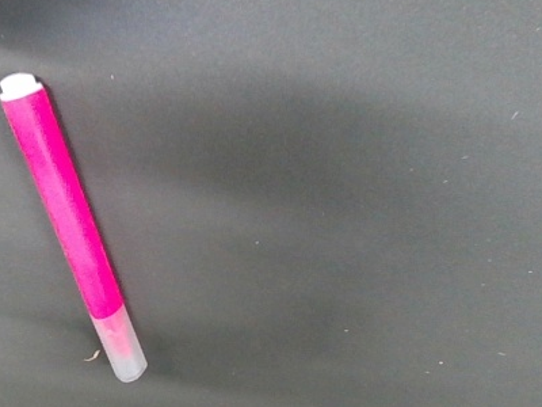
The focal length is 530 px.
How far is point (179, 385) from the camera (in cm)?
25.5
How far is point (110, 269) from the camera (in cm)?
21.6
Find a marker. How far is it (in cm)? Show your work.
Location: (67, 227)
Edge pixels: (16, 74), (128, 381)
Size in pixels = sqrt((128 - 16)**2 + (381 - 74)**2) = 327 px
Physical size ~ 13.3 cm
Distance = focal length * physical size / size in pixels = 530 * 13.3 / 327 = 21.6 cm
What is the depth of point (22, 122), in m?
0.18
